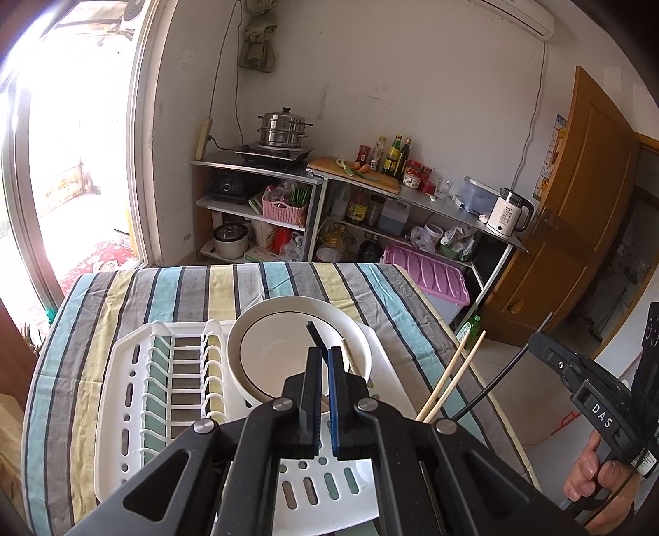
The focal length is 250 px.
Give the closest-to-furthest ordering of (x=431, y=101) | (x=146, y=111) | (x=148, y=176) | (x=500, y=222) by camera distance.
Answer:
1. (x=146, y=111)
2. (x=148, y=176)
3. (x=500, y=222)
4. (x=431, y=101)

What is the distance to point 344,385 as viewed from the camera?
0.090 metres

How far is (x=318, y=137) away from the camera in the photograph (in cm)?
135.6

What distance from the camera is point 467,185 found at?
3.936 feet

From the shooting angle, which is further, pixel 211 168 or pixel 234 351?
pixel 211 168

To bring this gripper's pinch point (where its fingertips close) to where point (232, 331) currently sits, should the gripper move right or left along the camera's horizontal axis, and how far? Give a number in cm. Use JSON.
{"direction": "left", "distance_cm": 10.0}

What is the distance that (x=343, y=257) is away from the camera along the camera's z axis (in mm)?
1552

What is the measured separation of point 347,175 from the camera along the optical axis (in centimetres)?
105.7

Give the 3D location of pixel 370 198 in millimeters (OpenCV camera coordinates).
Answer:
(262, -536, 1421)

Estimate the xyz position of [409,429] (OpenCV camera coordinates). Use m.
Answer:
(0.026, 0.044, 0.068)

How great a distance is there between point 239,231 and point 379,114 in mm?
1110

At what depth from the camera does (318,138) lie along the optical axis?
1361mm

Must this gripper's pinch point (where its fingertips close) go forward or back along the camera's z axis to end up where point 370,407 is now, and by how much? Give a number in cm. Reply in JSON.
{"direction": "back", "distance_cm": 5.4}

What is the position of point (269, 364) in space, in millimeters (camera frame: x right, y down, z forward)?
(-59, 79, 252)

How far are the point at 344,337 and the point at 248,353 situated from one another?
0.109 meters

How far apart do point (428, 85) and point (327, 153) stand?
780 mm

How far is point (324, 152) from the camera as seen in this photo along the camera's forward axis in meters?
1.404

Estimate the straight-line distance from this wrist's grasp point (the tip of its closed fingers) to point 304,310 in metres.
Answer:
0.176

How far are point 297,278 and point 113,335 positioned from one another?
0.345m

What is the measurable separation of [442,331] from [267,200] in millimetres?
1064

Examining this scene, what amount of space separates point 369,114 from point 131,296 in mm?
1481

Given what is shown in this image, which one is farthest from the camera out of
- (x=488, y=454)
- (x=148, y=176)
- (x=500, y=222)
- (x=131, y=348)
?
(x=500, y=222)

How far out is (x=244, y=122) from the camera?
4.370 ft

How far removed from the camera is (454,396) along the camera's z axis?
333 mm

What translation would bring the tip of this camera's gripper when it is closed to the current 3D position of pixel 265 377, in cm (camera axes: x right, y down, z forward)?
(-6.0, 5.3, 10.3)

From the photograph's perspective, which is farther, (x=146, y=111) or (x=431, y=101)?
(x=431, y=101)

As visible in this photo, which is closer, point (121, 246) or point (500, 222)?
point (500, 222)
